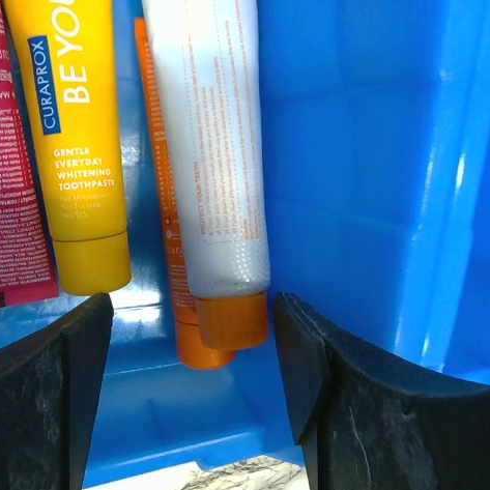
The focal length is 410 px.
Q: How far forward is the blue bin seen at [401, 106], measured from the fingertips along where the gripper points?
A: 1.3 centimetres
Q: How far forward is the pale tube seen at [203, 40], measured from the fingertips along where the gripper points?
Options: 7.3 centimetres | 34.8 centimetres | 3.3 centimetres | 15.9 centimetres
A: 7.3 centimetres
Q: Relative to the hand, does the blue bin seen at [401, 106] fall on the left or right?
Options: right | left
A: right
